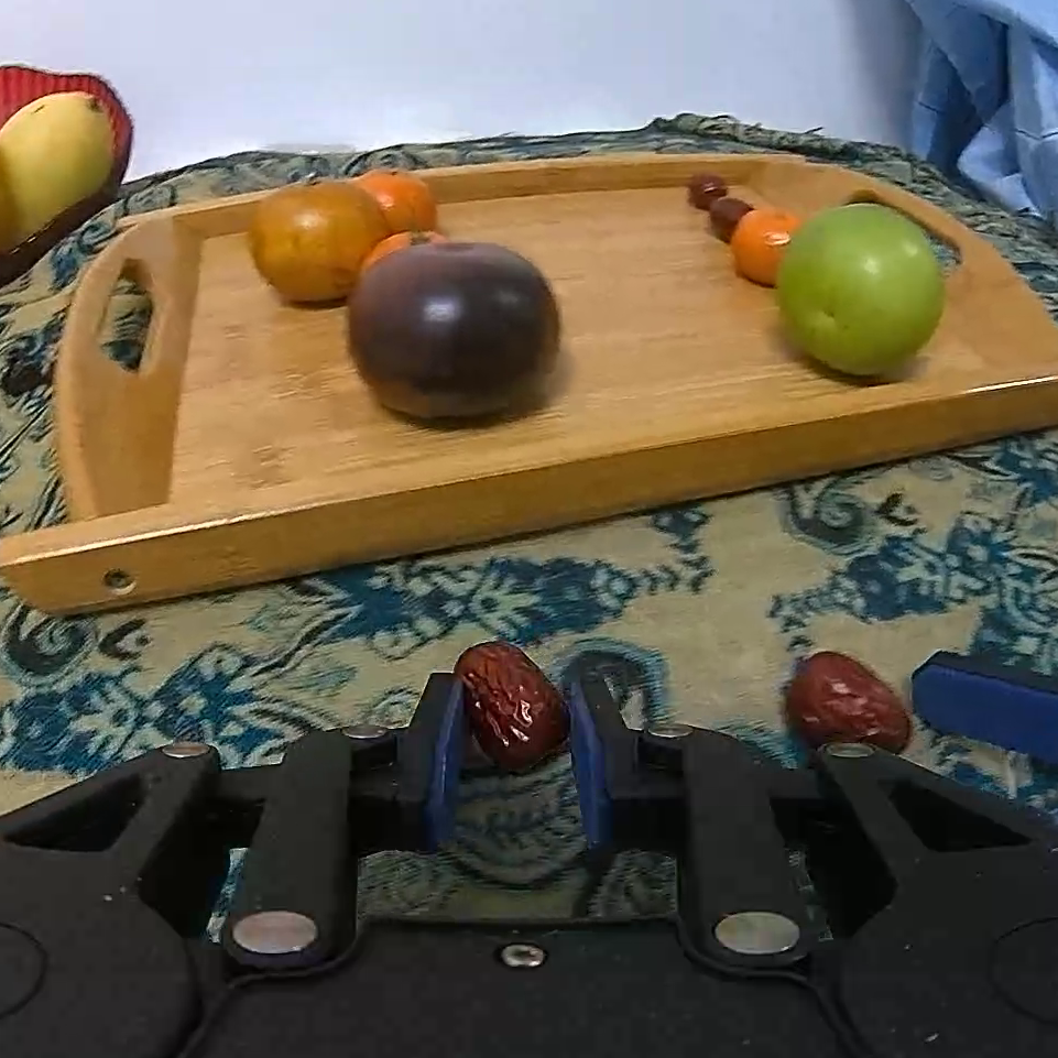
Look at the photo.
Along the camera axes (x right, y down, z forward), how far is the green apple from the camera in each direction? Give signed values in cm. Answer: (10.9, -6.1, 24.1)
